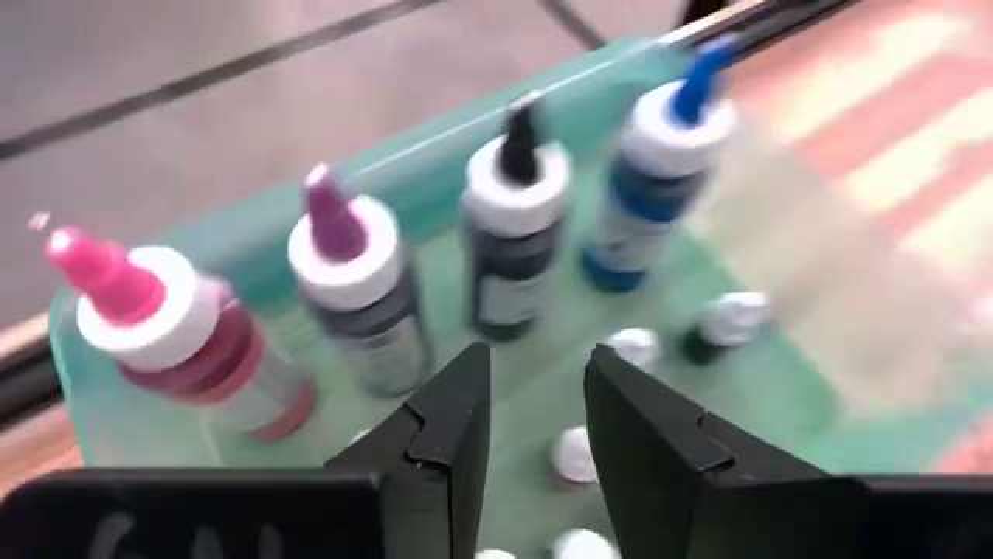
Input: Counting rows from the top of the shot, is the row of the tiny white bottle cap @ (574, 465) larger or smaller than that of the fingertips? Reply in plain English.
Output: The row number is larger for the tiny white bottle cap @ (574, 465).
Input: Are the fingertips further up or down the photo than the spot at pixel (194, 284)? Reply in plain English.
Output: The fingertips are further down in the photo.
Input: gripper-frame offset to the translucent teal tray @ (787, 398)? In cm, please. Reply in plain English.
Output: Measured from the fingertips in the gripper frame, the translucent teal tray @ (787, 398) lies 11.0 centimetres right, 6.2 centimetres down and 8.5 centimetres forward.
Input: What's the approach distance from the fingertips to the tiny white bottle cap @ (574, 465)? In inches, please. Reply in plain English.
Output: Ignoring sideways offset, the tiny white bottle cap @ (574, 465) is ahead of the fingertips along the gripper's axis by 2.0 inches.
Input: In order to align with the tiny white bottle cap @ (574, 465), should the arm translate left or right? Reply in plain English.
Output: To grasp the tiny white bottle cap @ (574, 465), the jaws have to slide right.
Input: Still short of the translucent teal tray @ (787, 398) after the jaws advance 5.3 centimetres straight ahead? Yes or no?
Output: Yes
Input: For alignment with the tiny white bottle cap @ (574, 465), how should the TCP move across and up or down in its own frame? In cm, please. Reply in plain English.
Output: The alignment correction needed for the tiny white bottle cap @ (574, 465) in the gripper's frame is 1.7 centimetres right and 6.8 centimetres down.
